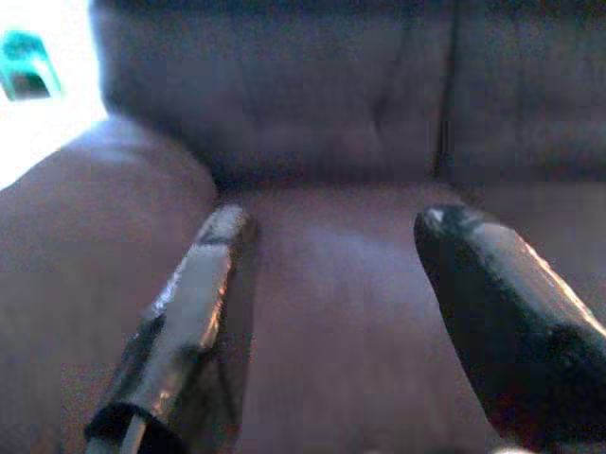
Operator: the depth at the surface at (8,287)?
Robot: 33.5 cm
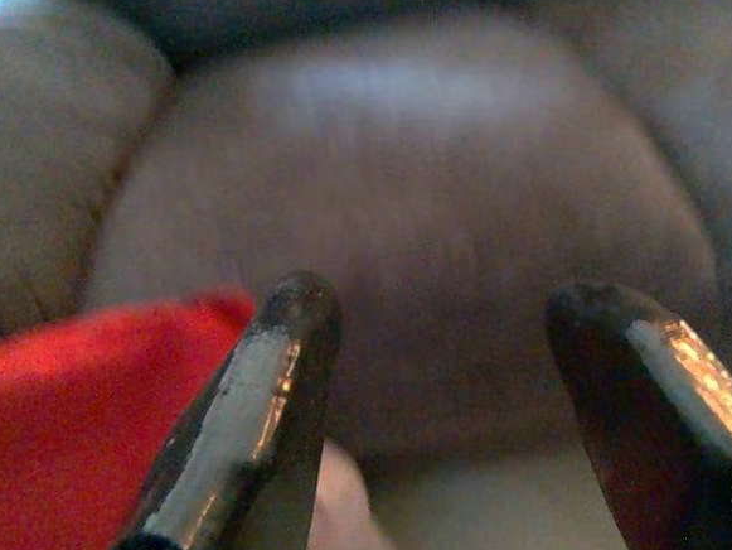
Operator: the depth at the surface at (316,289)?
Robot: 9.0 cm
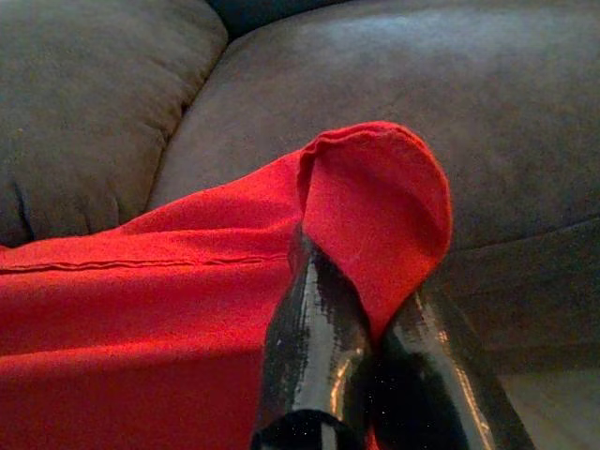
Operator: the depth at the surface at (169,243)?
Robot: 11.8 cm
